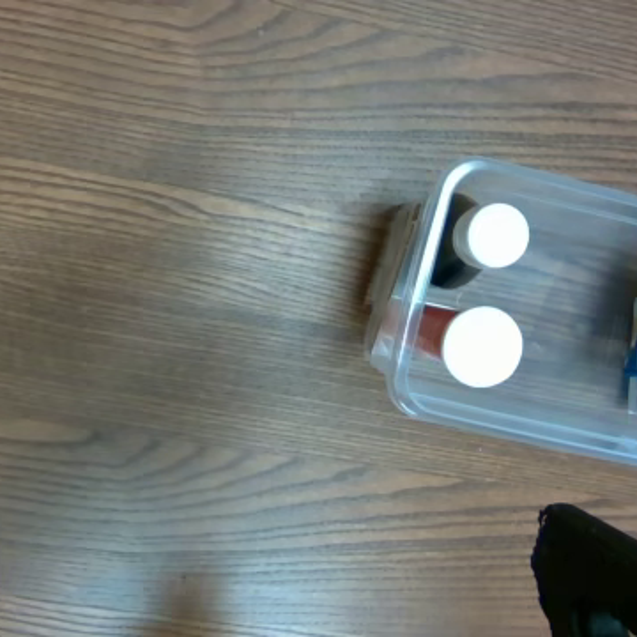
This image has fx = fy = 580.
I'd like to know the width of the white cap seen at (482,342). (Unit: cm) 3.4 cm
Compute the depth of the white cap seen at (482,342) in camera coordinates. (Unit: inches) 9.6 in
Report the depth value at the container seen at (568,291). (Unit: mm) 391 mm
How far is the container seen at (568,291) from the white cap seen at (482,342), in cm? 19.2 cm
